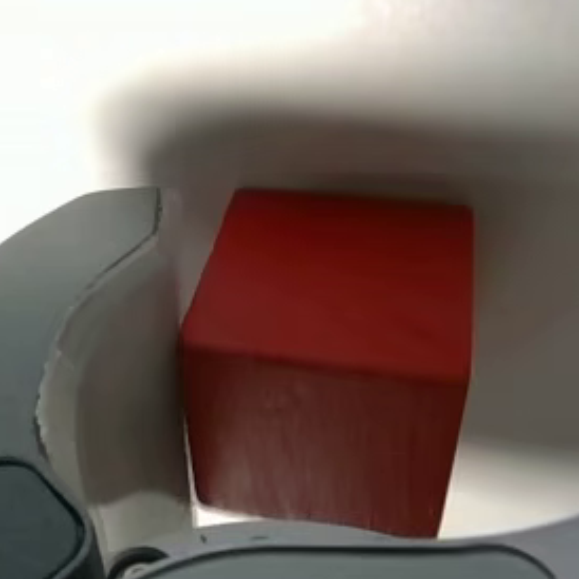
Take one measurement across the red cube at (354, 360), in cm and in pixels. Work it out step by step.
Physical span: about 3.8 cm
Endpoints: (182, 339), (468, 375)
Span in the image = sqrt((468 - 182)^2 + (375 - 339)^2) = 288 px
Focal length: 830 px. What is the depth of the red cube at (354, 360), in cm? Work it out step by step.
Depth = focal length * physical span / span in the image = 830 * 3.8 / 288 = 11.0 cm
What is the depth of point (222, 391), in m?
0.117
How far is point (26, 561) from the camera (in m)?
0.066
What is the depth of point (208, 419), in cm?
12.1
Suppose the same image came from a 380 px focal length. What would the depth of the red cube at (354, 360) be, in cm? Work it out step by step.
Depth = focal length * physical span / span in the image = 380 * 3.8 / 288 = 5.0 cm
